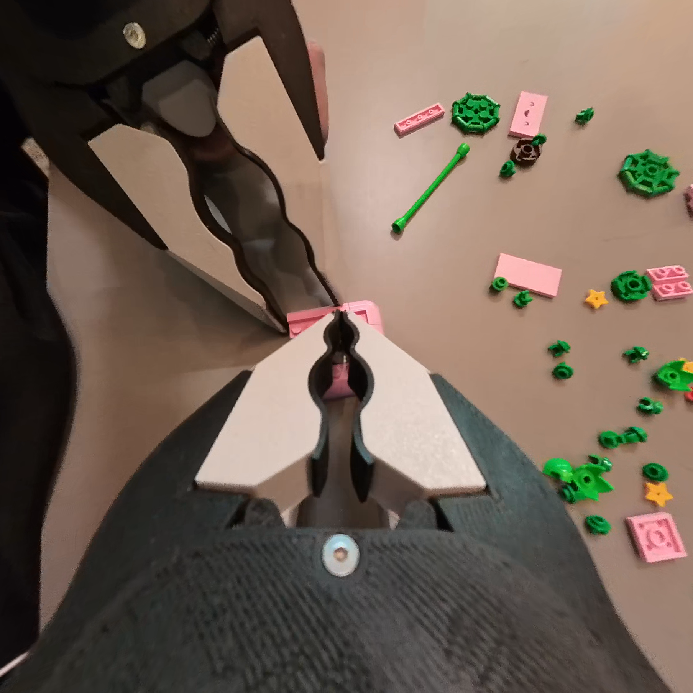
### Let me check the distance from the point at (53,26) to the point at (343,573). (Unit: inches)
6.3 inches.

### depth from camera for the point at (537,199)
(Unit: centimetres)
17.7 centimetres.

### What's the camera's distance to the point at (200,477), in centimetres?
6.6 centimetres.

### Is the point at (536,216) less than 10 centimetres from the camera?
Nope.

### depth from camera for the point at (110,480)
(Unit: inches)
6.0 inches.

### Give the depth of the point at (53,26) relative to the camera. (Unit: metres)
0.087 metres.

